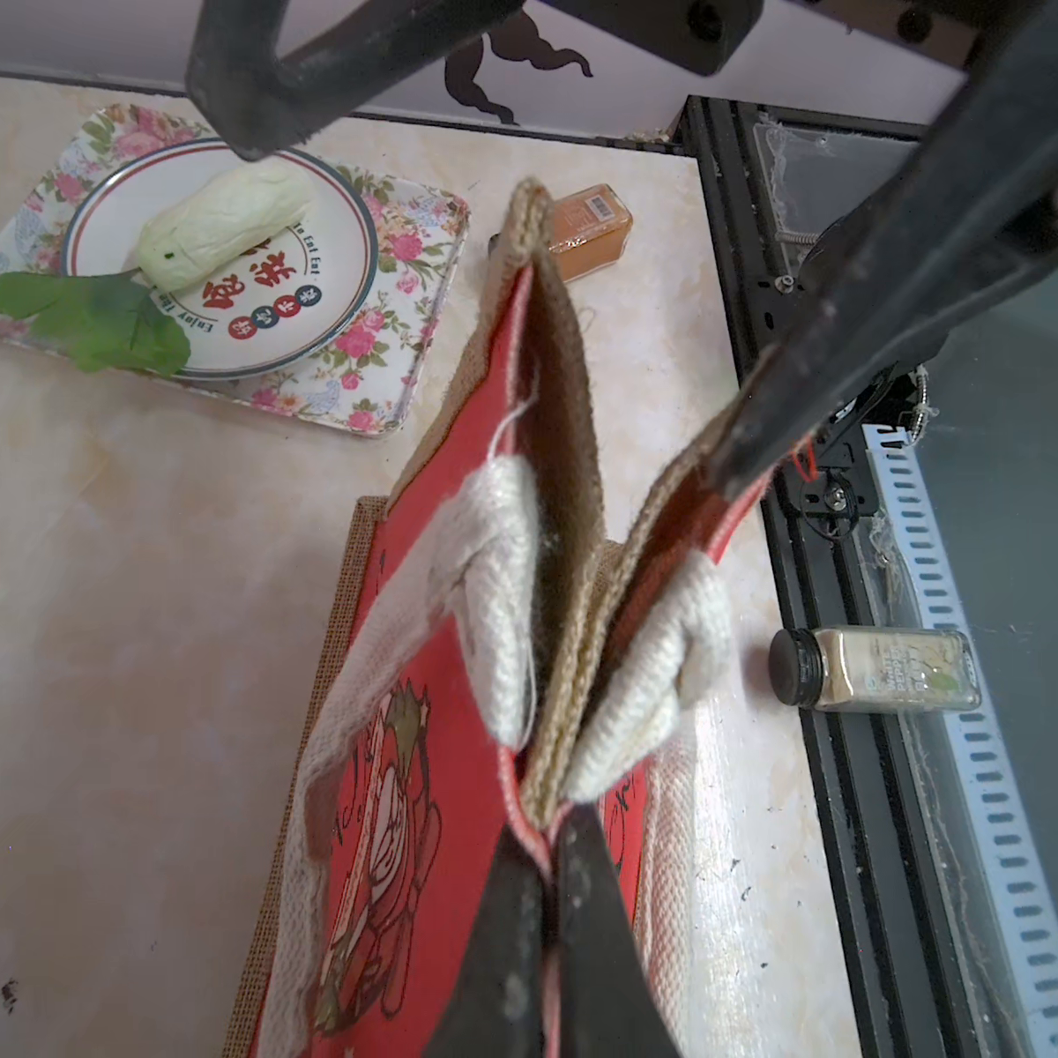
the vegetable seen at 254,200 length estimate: 12 cm
